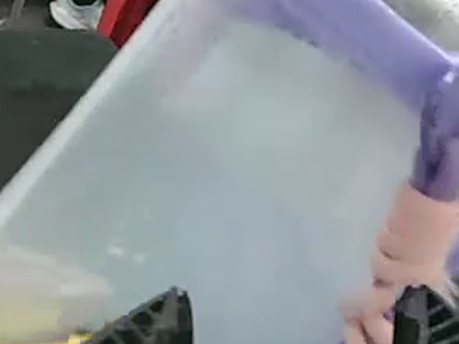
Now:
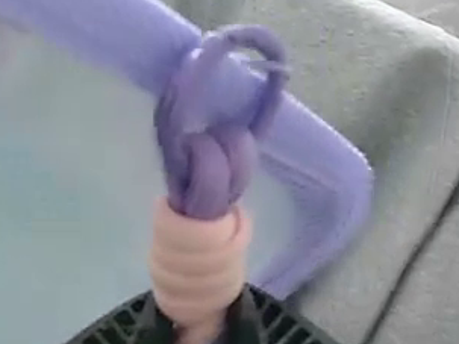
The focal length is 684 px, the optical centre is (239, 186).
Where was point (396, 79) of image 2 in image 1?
out of view
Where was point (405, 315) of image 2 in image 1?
out of view
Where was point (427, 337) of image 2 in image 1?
out of view
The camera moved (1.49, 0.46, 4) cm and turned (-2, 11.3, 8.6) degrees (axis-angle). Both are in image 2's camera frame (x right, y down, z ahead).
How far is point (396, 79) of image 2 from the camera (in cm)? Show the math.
Same point in image 1: out of view, so can't triangulate
Depth ≈ 56.5 cm
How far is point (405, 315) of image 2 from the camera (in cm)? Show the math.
Same point in image 1: out of view, so can't triangulate
Depth ≈ 62.3 cm
